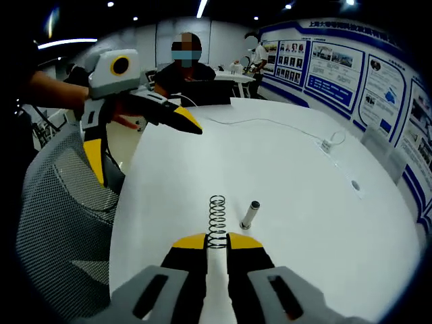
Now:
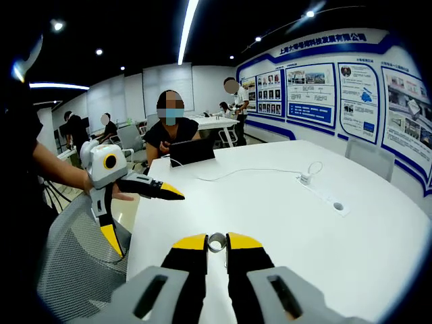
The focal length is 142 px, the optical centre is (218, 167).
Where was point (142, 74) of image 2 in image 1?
[156, 25]
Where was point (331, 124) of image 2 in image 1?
[349, 108]
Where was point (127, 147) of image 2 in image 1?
hidden
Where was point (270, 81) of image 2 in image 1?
[293, 49]
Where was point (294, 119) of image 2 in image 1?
[312, 91]
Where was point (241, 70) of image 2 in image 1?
[264, 32]
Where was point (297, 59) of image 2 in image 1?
[327, 35]
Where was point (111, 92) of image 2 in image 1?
[121, 41]
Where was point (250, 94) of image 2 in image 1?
[269, 56]
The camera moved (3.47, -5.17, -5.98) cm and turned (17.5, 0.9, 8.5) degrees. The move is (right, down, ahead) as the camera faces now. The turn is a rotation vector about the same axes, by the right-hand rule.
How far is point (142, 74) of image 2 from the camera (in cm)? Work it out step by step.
Same point in image 1: (156, 25)
Lens distortion: too large to triangulate
Depth by eye ≈ 338.1 cm
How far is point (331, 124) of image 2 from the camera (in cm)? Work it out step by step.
Same point in image 1: (349, 108)
Lens distortion: too large to triangulate
Depth by eye ≈ 161.2 cm
